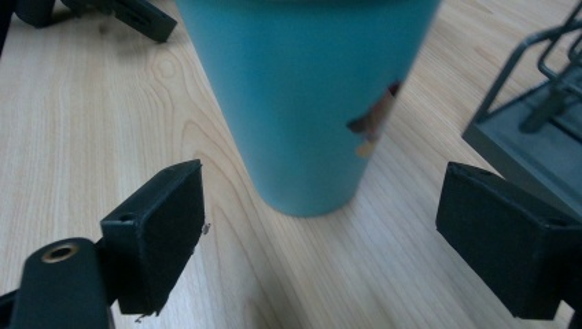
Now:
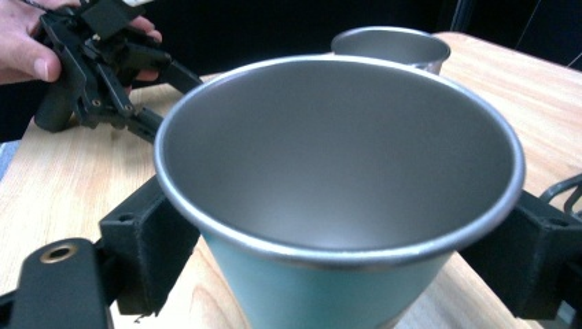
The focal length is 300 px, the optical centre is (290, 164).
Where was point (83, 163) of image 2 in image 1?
[74, 55]
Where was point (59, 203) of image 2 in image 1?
[58, 89]
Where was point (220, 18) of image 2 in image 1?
out of view
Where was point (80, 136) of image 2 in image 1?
[67, 30]
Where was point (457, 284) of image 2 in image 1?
[432, 145]
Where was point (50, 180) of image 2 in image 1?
[44, 70]
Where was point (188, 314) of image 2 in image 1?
hidden
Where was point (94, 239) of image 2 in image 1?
[97, 117]
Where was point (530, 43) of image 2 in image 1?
out of view
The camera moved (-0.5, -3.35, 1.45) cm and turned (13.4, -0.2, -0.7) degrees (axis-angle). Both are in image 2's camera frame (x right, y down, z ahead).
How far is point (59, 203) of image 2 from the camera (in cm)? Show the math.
Same point in image 1: (58, 89)
Lens distortion: small
With the camera's turn undone = (58, 89) rotated by (-13.4, 0.2, 0.7) degrees = (67, 158)
Shift in y = 158 − 203 = -45 px
Pixels from centre = 158 − 164 = -6 px
Depth = (focal length × move down − pixels from centre × move ahead) / shift = (300 × (-3.35) − (-6) × 1.45) / (-45) = (-1005 − (-8.7)) / (-45) = -996.3 / (-45) = 22.1 cm
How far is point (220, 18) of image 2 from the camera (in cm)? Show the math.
Same point in image 1: out of view, so can't triangulate
Depth by eye ≈ 92.2 cm
